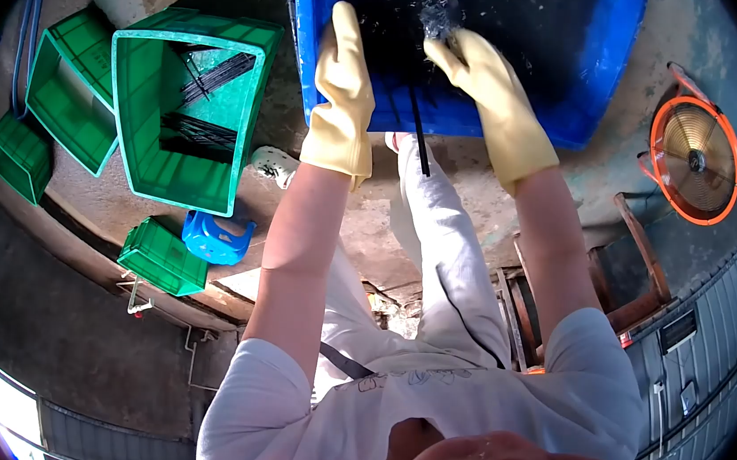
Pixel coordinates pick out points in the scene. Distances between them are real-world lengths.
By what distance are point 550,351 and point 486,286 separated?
0.240 meters

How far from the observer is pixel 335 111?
0.867ft

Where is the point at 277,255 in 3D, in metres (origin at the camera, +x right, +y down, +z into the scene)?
(-0.095, 0.027, 0.273)

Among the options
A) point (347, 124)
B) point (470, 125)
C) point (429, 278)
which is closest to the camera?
point (347, 124)

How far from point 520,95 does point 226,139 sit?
79.5 cm

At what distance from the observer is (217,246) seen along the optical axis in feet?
3.551

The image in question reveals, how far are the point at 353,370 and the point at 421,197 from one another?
38.8cm

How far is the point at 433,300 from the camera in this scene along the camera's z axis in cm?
49.7

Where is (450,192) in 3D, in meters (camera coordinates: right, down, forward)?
(0.176, -0.080, 0.563)

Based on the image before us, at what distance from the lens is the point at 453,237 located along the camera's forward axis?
0.481 metres

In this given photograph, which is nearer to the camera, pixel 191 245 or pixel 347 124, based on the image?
pixel 347 124

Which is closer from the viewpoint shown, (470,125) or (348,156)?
(348,156)

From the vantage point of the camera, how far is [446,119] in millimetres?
351

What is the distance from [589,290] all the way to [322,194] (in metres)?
0.303

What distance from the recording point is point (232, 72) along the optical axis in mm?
567

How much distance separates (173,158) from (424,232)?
0.811 m

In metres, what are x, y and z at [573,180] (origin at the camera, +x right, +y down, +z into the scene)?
(0.919, -0.220, 0.958)

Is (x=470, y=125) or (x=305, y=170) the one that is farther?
(x=470, y=125)

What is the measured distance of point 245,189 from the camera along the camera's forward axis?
1.039 m

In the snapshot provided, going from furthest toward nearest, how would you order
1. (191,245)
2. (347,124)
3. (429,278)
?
(191,245), (429,278), (347,124)

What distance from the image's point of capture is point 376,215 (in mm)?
1140

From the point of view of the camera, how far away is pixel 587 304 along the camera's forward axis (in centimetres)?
20.4

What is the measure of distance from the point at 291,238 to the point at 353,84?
17.6cm
